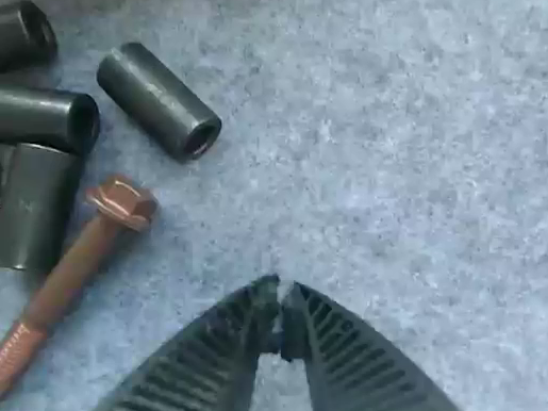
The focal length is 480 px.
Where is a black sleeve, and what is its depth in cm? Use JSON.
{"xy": [158, 99], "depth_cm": 13.4}
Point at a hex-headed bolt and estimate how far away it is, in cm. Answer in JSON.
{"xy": [75, 267], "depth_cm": 12.6}
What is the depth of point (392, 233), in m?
0.14
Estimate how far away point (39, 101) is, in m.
0.13
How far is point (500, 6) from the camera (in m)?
0.15
